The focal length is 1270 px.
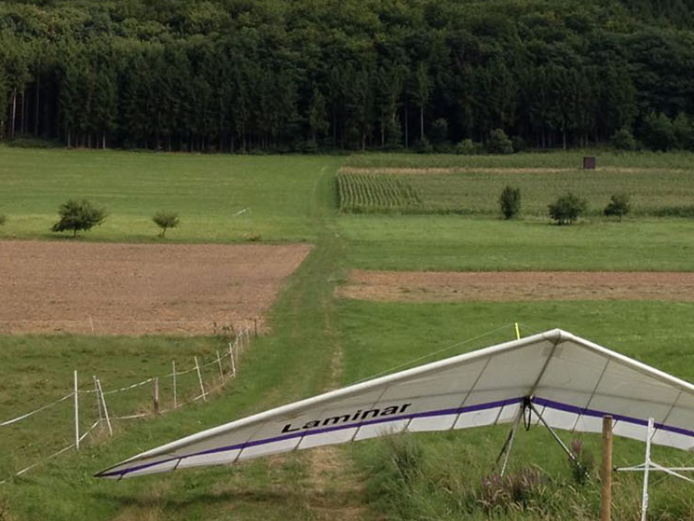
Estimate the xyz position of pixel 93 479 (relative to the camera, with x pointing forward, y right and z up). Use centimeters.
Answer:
(1770, -324, -286)

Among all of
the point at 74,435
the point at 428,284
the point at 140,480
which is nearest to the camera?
the point at 140,480

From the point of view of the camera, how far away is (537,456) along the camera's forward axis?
61.2 feet

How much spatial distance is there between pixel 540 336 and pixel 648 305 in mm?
29488

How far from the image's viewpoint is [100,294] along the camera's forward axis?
4609 centimetres

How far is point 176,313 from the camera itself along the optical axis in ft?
137

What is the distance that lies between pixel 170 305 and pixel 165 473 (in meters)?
25.6

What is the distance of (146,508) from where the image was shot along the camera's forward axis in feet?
54.7

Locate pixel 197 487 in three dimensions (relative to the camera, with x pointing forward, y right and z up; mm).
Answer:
(17863, -1945, -3045)

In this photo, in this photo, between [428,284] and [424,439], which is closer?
[424,439]

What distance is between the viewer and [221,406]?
2520 cm

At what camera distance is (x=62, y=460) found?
740 inches

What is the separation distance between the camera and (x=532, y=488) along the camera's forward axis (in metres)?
14.8

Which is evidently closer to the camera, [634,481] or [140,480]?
[634,481]

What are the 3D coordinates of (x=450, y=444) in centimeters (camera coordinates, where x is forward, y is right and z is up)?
(1874, 152, -268)

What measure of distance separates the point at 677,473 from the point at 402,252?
1872 inches

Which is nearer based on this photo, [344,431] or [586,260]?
[344,431]

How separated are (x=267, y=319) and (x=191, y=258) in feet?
59.0

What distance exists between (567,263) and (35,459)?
3803 centimetres

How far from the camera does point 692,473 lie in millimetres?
15819

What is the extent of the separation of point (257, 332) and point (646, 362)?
11.8 meters

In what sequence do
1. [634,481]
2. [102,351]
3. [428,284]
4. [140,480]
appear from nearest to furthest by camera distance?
[634,481] < [140,480] < [102,351] < [428,284]

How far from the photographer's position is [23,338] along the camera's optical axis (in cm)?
3547
